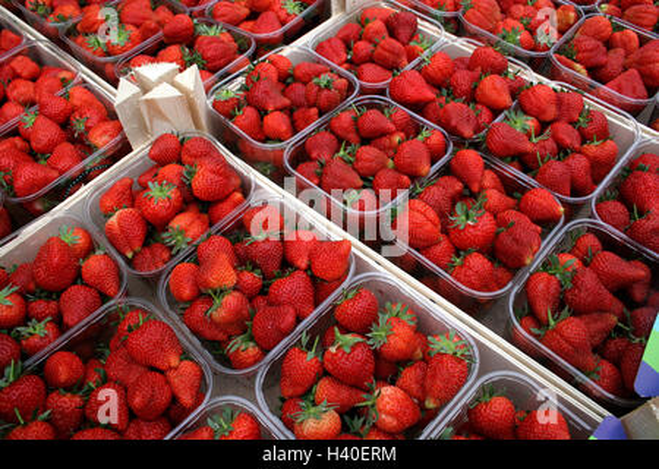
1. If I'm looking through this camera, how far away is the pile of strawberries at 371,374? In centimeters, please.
~48.8 cm
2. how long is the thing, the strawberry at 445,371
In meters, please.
~0.047 m
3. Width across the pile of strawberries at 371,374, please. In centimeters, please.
~10.0 cm
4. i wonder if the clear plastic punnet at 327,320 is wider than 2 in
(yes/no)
yes
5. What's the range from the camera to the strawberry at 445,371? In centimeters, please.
~48.2 cm
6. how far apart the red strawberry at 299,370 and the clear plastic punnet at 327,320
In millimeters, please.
~51 mm
